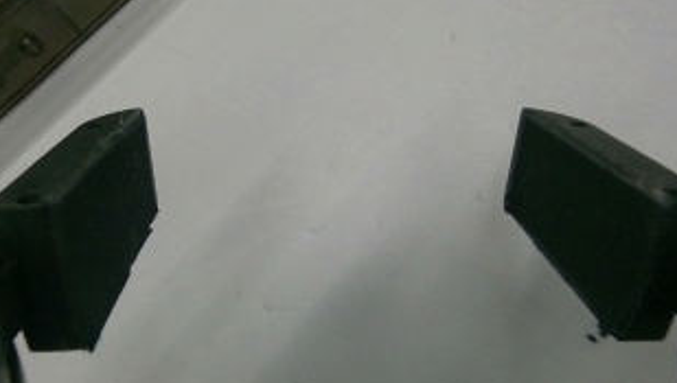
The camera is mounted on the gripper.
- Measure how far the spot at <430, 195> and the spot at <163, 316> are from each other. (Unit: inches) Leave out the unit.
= 3.3
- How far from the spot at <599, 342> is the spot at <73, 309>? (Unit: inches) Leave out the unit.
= 3.8
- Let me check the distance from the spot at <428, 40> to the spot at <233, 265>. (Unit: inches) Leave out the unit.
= 3.8
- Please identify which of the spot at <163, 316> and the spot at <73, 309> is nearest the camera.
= spot at <73, 309>
